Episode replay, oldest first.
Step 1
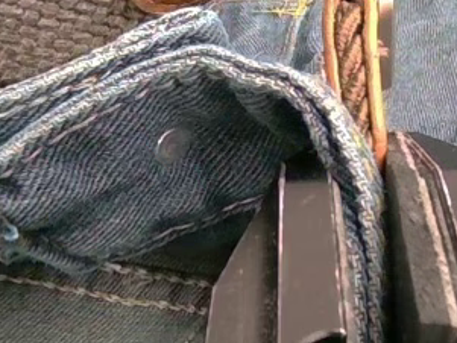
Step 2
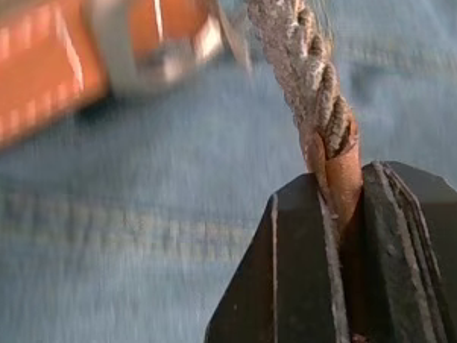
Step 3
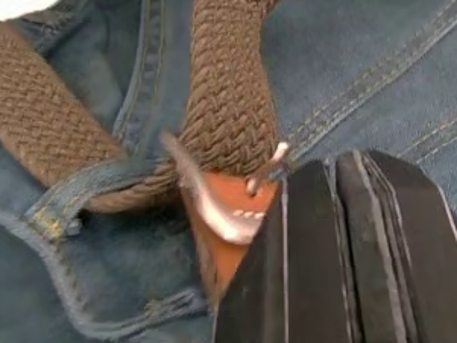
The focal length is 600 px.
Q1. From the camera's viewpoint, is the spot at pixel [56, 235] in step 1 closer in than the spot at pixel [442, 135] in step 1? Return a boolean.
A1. True

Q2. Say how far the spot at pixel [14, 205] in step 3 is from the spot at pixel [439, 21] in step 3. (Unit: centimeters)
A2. 17.2

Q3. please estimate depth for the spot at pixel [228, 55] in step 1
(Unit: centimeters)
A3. 8.1

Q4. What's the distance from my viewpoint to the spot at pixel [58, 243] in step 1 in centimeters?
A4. 10.1

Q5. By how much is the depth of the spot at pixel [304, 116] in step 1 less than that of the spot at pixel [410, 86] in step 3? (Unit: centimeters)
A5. 14.1

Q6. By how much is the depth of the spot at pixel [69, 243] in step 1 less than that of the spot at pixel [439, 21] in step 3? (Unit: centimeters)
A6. 13.2

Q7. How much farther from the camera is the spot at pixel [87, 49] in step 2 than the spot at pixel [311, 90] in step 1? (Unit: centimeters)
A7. 2.4

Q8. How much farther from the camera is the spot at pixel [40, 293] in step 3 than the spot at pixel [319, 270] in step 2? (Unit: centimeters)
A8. 12.2

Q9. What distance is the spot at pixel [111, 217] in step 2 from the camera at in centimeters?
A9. 14.2

